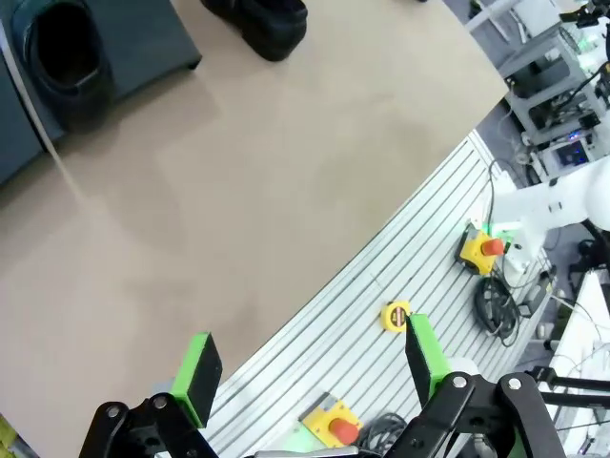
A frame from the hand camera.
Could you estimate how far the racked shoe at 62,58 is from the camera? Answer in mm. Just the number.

277

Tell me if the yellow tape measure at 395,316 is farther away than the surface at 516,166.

no

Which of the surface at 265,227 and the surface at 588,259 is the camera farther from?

surface at 588,259

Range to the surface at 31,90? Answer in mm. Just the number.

280

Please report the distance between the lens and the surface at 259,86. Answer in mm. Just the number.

477

